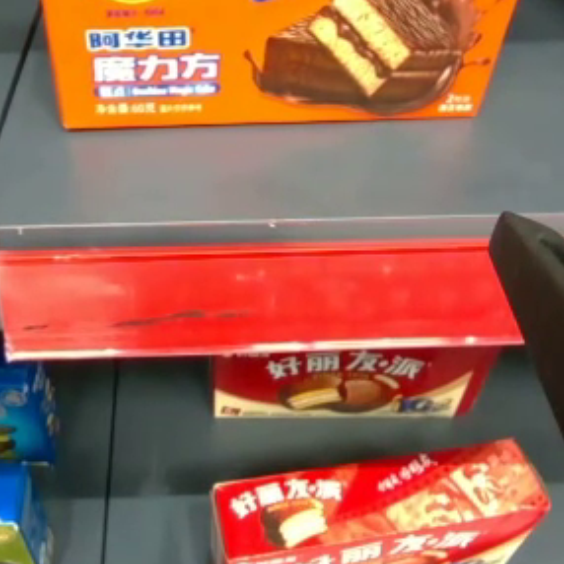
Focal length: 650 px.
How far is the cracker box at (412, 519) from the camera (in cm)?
49.3
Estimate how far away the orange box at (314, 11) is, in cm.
25.6
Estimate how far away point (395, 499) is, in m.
0.480
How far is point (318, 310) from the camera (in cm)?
24.1
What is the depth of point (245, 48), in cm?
25.4
